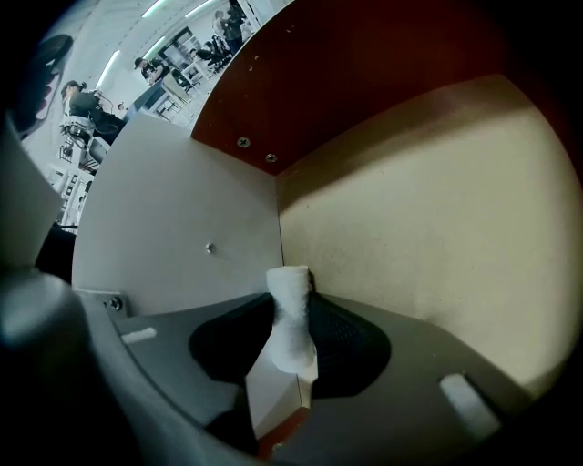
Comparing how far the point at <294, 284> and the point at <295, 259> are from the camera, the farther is the point at <295, 259>.
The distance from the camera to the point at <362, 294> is 4in.
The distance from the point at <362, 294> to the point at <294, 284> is 2in.
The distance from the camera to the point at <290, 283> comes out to 4in.
